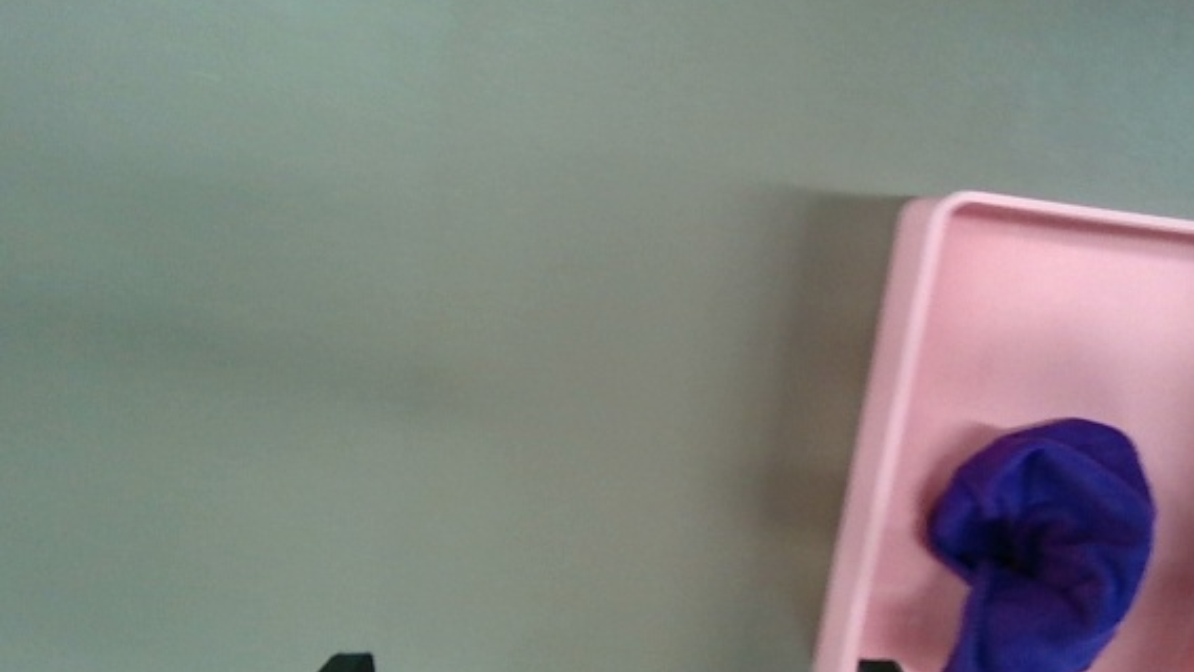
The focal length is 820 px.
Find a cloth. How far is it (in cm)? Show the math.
Pixel: (1041, 557)
Opposite edges: (954, 574), (1151, 552)
Apparent size = sqrt((1151 - 954)**2 + (574 - 552)**2) = 198 px
True size ~ 10.4 cm
Depth = focal length * true size / apparent size = 820 * 10.4 / 198 = 43.1 cm
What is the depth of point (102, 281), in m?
0.46
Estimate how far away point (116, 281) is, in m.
0.46
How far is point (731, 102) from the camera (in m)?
0.42
